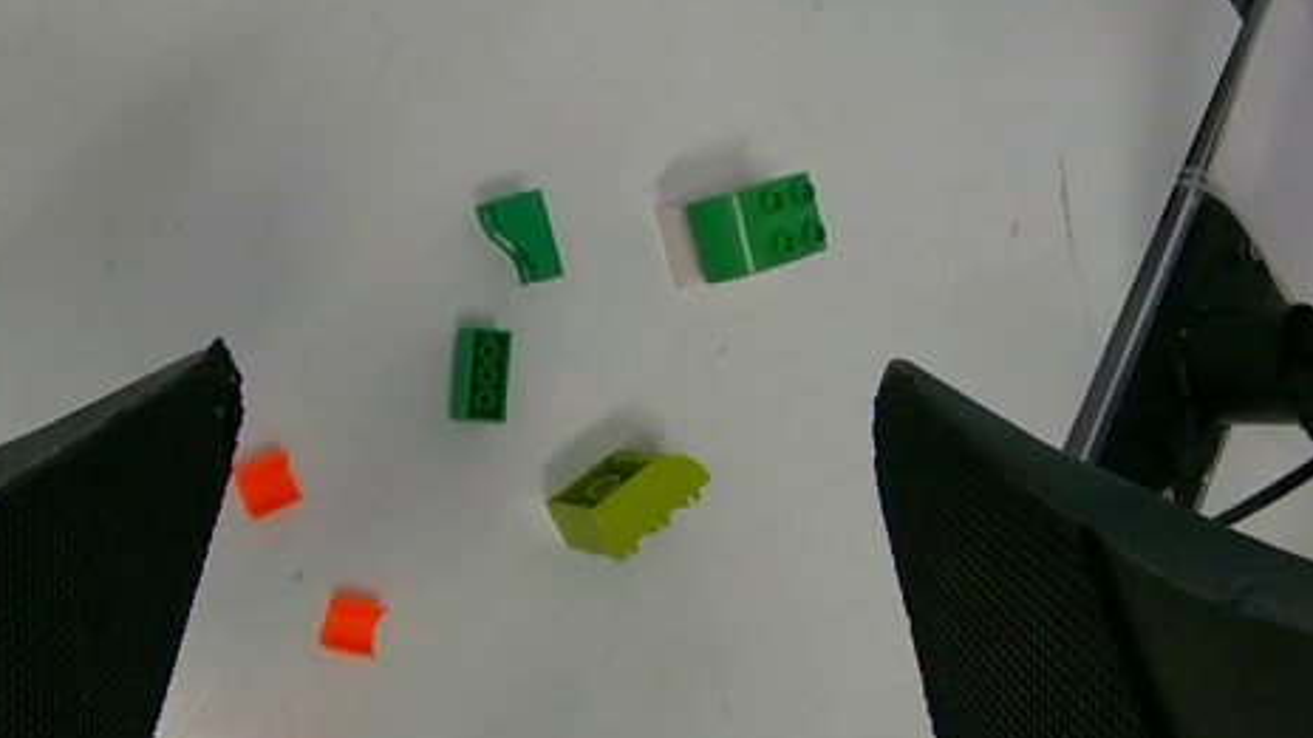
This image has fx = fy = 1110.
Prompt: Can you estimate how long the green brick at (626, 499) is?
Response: 4.8 centimeters

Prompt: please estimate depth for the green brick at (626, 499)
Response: 37.4 centimeters

